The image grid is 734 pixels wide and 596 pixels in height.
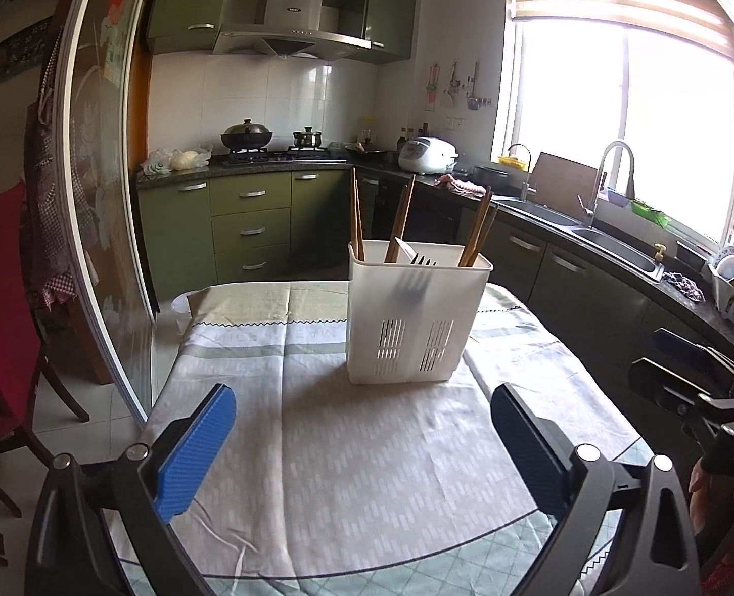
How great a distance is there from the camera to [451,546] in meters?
0.19

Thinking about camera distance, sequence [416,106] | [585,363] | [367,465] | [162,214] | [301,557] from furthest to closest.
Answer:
[416,106] > [162,214] > [585,363] > [367,465] > [301,557]

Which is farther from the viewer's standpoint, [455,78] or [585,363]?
[455,78]

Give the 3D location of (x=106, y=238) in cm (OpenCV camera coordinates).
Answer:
(-87.7, -20.5, 76.3)

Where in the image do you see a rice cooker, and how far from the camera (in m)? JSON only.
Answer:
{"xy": [426, 155], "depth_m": 1.512}

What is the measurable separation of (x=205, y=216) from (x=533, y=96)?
6.415 feet

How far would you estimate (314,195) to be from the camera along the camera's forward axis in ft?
5.80

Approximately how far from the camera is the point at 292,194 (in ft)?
5.55

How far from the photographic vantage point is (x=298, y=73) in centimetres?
177.2

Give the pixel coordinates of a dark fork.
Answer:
[420,260]

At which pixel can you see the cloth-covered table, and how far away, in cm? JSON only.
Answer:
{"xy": [315, 456], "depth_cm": 26.8}

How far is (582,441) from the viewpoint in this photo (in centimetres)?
28.5

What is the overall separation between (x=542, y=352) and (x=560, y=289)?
580mm

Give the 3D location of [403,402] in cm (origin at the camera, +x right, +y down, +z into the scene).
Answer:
(4.2, 11.9, 34.0)

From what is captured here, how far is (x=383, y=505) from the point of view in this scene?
9.02 inches

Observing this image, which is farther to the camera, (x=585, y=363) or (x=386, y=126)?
(x=386, y=126)

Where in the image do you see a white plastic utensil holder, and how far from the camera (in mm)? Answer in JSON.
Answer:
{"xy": [411, 324], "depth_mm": 318}

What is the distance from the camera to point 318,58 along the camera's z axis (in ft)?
5.80

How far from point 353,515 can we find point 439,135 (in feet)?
6.93

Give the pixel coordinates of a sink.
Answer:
(613, 246)

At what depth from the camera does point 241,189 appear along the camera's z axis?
1516mm

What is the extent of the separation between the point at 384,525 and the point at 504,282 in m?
1.04
